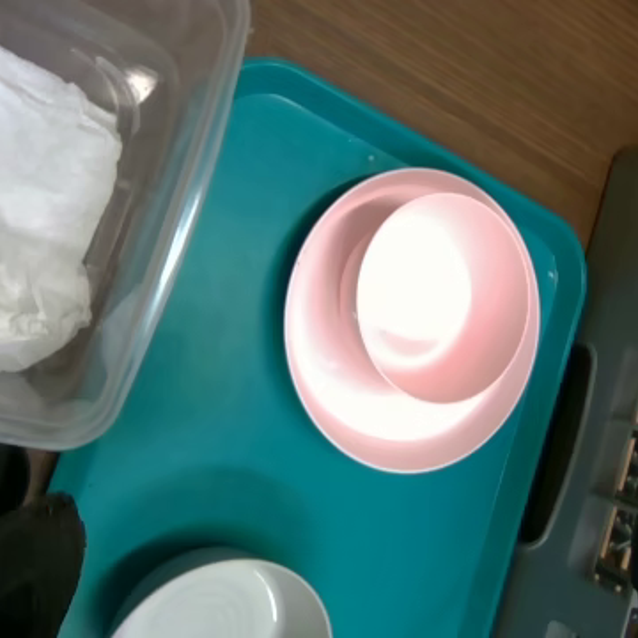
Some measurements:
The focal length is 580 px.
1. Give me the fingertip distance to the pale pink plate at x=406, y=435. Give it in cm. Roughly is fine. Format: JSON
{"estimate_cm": 28}
